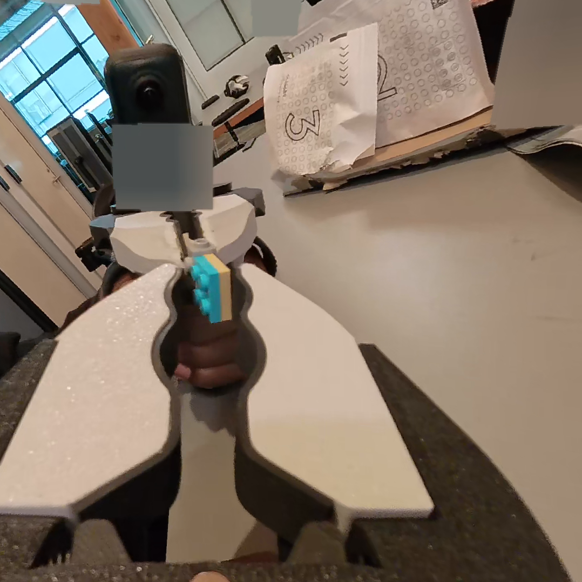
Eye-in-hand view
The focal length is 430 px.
1. Estimate the camera's range to the spot at pixel [388, 523]. [cm]
6.5 centimeters
2. Is the spot at pixel [362, 121] further away from the camera than the spot at pixel [215, 471]?
yes
3. How far off is the spot at pixel [566, 259] from whoever took this picture (cm)?
24.0 centimeters
4. Which is nearer in depth, the spot at pixel [322, 315] or the spot at pixel [58, 394]?
the spot at pixel [58, 394]
5. What's the z-distance of the spot at pixel [149, 425] from the camera (cm)?
7.2 centimeters
6. Give an estimate of the distance between the spot at pixel [58, 394] and the spot at pixel [362, 121]. [cm]
41.0 centimeters
